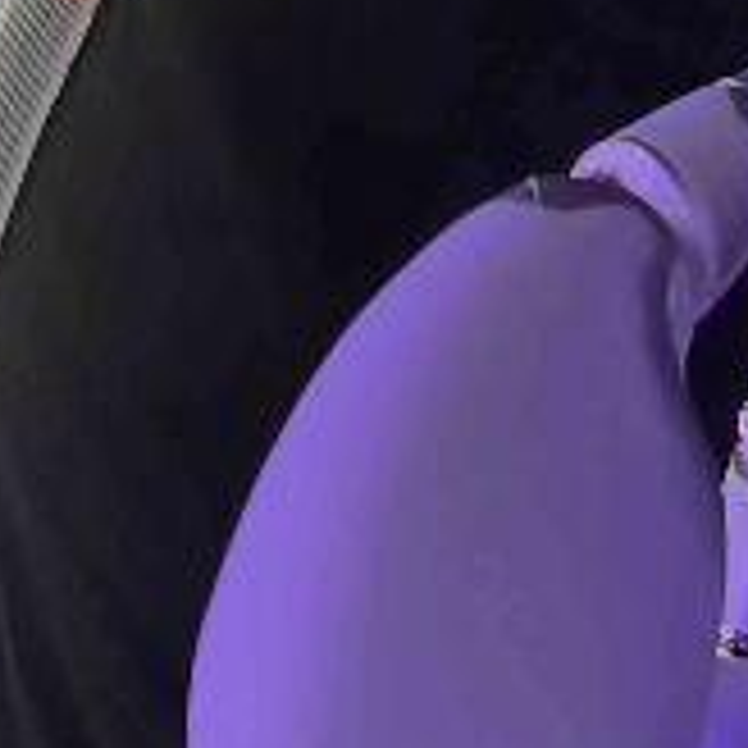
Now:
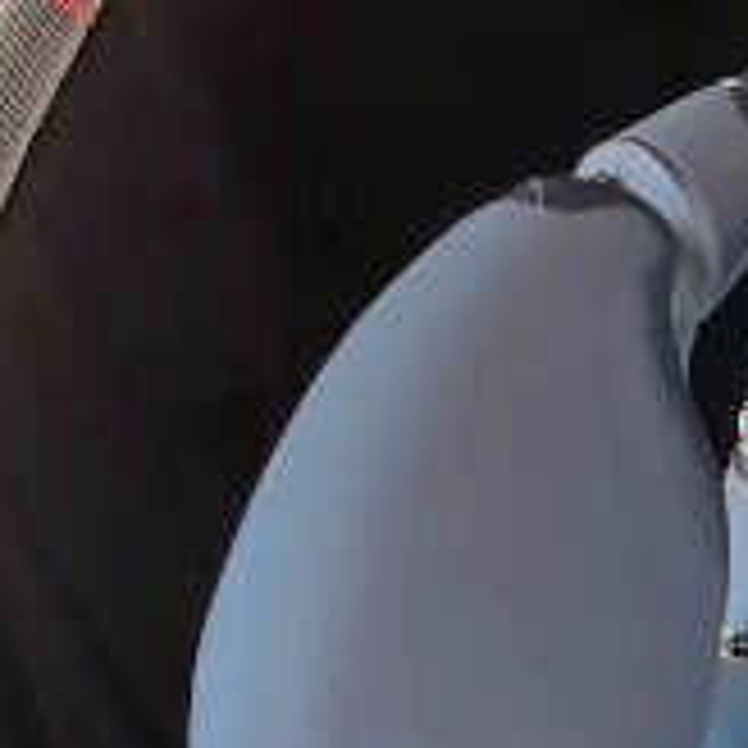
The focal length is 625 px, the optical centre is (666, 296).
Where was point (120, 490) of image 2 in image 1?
[144, 464]
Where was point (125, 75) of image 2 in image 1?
[133, 54]
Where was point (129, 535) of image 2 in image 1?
[154, 508]
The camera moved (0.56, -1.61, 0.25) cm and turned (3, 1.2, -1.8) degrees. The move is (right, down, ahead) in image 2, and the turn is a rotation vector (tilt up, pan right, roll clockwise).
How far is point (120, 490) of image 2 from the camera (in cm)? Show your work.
In image 1: (144, 464)
Lens distortion: too large to triangulate
Depth ≈ 65.7 cm
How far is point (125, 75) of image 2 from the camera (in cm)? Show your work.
In image 1: (133, 54)
Lens distortion: too large to triangulate
Depth ≈ 83.7 cm
